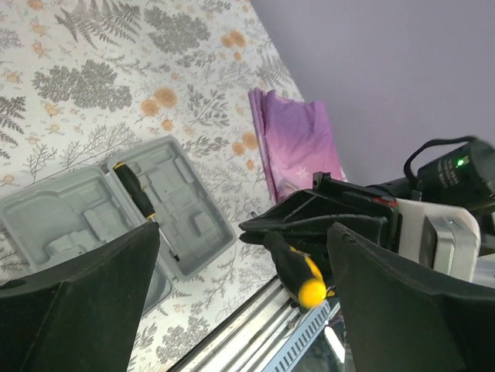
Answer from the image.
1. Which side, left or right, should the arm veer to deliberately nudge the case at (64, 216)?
left
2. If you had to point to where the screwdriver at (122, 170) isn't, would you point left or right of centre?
right
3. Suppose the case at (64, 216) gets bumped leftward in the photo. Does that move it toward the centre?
no
